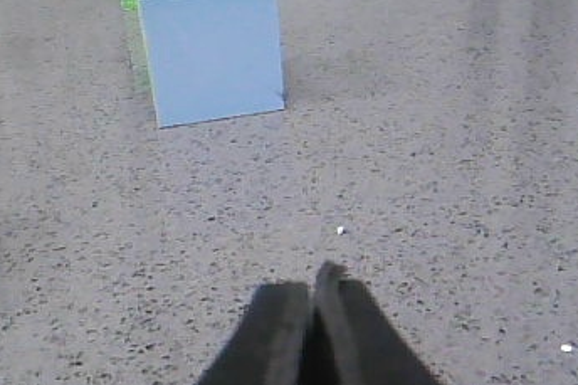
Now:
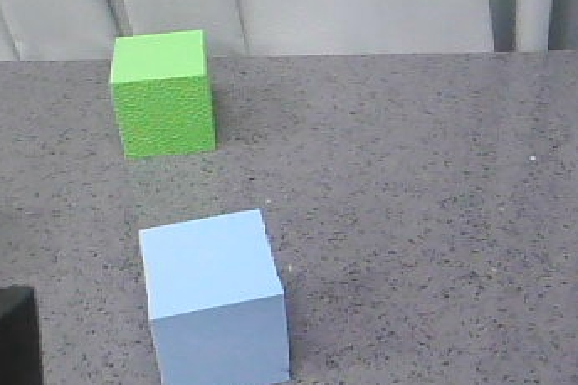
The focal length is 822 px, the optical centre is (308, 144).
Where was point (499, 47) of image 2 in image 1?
out of view
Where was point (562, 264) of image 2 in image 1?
[560, 39]
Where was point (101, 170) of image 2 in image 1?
[99, 16]
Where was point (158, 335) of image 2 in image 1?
[148, 24]
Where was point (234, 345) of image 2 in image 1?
[226, 49]
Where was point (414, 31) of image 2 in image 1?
out of view
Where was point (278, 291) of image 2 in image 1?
out of view
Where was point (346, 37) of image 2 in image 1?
out of view
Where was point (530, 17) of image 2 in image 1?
out of view
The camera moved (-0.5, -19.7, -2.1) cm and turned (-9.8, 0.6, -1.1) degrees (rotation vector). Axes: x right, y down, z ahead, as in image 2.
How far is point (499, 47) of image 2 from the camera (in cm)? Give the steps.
Same point in image 1: out of view, so can't triangulate
Estimated depth ≈ 66.7 cm
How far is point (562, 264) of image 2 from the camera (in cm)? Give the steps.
Same point in image 1: (560, 39)
Lens distortion: small
Without the rotation = (560, 39) rotated by (9.8, -0.6, 1.1) degrees = (563, -103)
Parallax in y = -103 − 264 = -367 px
Pixels from centre = -103 − 144 = -247 px
Depth = (focal length × move down − pixels from centre × move ahead) / parallax = (822 × (-19.7) − (-247) × (-2.1)) / (-367) = (-16193.4 − 518.7) / (-367) = -16712.1 / (-367) = 45.5 cm
